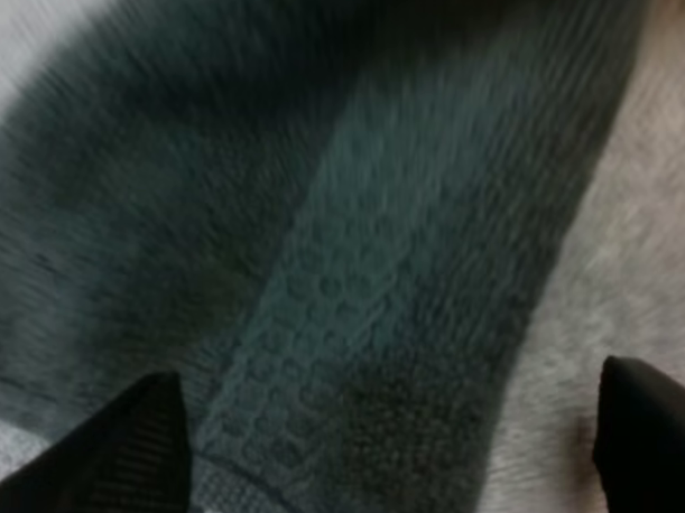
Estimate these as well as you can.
Estimate the true distance between the surface at (30, 26) and the surface at (646, 83). Measure in cm. Answer in a sentence.
I'd say 15.2 cm.
Estimate the true distance between the surface at (372, 54) and the surface at (260, 411). Measure in cm. Answer in a sentence.
I'd say 8.4 cm.
Estimate the true distance between the surface at (588, 207) and the surface at (183, 102). Measure in cm. Answer in a sentence.
I'd say 9.6 cm.
What's the depth to the surface at (588, 207) in cm? Tell me briefly.
13.8 cm.
Which lies at a shorter distance from the camera: the surface at (260, 411) or the surface at (646, 83)? Tell me briefly.
The surface at (646, 83), I think.
Does the surface at (453, 395) lie farther from the camera than the surface at (30, 26)?
No.
